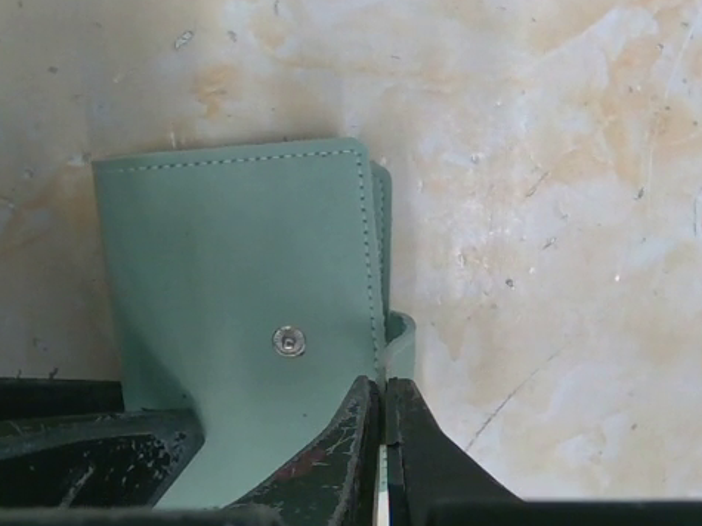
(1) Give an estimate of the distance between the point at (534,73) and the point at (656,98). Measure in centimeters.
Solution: 4.1
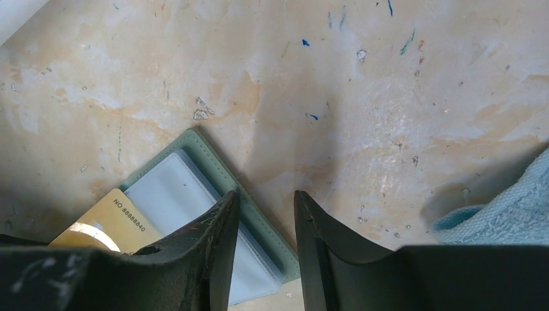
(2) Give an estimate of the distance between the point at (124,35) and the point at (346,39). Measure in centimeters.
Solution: 10.9
